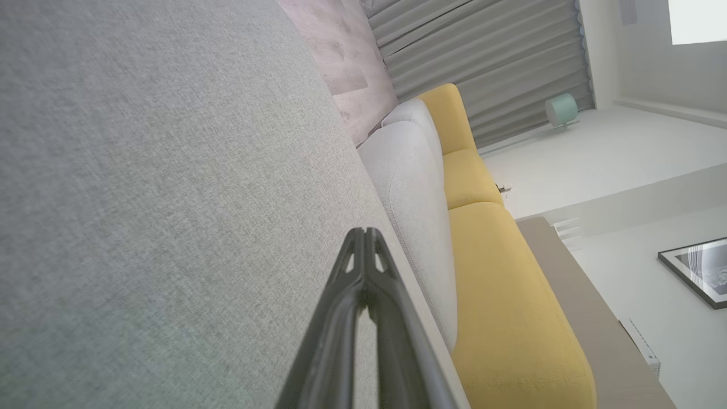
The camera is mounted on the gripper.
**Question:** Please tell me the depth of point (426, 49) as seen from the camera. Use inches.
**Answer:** 121.3

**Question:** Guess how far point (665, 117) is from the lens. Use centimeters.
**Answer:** 216.9

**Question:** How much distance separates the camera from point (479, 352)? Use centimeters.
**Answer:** 81.2

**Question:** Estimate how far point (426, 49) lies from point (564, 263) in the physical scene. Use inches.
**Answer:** 108.2

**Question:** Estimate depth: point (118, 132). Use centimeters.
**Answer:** 11.4

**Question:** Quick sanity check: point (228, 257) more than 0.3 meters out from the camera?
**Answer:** no

